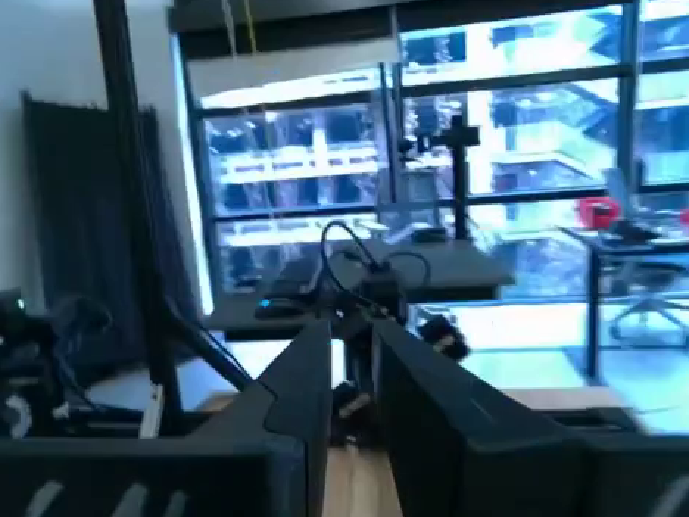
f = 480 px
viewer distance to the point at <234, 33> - 12 feet
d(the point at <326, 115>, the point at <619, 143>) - 7 feet
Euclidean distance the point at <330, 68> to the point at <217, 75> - 3 feet
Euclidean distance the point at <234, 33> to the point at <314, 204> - 5 feet
